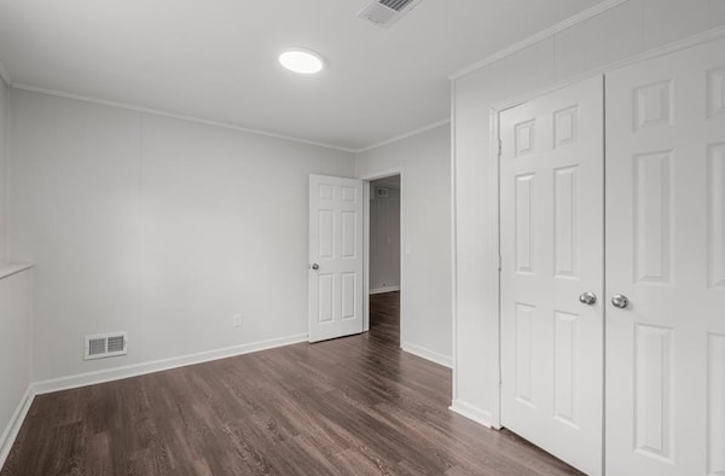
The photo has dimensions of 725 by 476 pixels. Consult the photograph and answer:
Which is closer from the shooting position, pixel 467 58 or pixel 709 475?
pixel 709 475

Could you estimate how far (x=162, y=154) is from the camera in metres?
3.47

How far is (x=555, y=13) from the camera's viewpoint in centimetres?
187

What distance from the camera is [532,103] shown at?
83.2 inches

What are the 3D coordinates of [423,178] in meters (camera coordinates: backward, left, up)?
(-3.92, -0.70, 0.68)

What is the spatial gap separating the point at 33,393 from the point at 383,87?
379cm

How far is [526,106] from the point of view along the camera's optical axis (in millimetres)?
2141

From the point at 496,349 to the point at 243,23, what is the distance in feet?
8.39

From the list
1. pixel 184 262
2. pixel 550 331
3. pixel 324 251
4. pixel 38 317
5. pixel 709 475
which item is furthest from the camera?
pixel 324 251

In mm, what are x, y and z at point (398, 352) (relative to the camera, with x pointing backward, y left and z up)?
(-3999, -414, -1318)

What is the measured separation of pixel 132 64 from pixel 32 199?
57.8 inches

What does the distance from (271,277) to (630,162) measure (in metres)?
3.57

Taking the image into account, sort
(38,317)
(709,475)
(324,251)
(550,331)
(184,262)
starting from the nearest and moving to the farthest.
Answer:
(709,475) → (550,331) → (38,317) → (184,262) → (324,251)

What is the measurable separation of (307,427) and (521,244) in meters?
1.88

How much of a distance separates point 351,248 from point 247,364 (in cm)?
191

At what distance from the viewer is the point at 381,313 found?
5.96 m

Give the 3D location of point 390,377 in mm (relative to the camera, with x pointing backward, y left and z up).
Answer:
(-3233, -267, -1302)

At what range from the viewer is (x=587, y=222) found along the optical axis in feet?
6.04

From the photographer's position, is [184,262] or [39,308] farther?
[184,262]

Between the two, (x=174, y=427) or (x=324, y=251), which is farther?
(x=324, y=251)

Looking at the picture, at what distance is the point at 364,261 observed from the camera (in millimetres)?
4865

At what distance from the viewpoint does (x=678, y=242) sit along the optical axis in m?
1.54

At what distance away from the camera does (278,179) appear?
4.23m
